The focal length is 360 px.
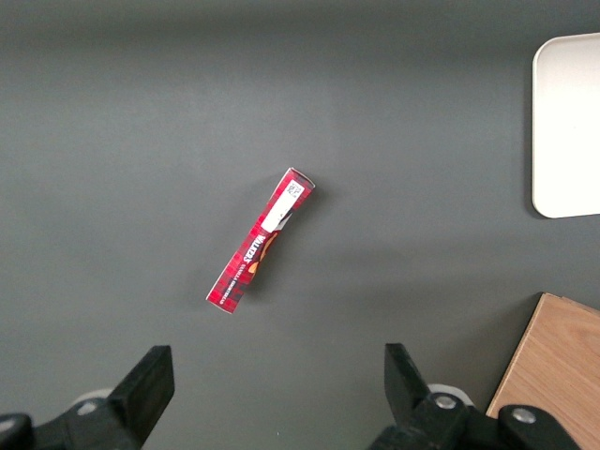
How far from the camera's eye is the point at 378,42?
20.41 inches

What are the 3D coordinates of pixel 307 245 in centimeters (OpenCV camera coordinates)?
(0.8, 2.4, 56.9)

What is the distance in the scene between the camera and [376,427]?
657 mm

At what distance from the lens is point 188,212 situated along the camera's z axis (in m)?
0.558

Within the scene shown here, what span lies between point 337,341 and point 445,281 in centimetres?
20.1

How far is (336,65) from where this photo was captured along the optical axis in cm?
52.4

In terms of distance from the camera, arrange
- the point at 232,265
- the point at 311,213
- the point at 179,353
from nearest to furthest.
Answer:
the point at 232,265 → the point at 311,213 → the point at 179,353

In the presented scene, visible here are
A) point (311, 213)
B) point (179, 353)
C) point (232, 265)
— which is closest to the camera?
point (232, 265)

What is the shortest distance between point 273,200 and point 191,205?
0.147 metres

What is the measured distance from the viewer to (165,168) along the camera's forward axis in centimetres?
54.7

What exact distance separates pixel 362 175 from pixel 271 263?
196 mm

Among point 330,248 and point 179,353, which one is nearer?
point 330,248

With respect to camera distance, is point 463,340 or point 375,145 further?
point 463,340

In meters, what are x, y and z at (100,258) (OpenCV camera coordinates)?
(-0.317, 0.045, 0.569)

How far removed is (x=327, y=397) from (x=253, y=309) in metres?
0.202

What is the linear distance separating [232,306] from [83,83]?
38.9 cm

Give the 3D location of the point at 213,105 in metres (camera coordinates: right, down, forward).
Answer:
(-0.131, -0.183, 0.533)

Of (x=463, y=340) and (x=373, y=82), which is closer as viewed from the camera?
(x=373, y=82)

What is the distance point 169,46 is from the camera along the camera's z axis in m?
0.519

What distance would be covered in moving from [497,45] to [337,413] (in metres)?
0.631

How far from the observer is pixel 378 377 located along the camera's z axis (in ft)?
2.076

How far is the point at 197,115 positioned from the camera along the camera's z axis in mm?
535

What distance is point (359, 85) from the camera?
1.736 ft
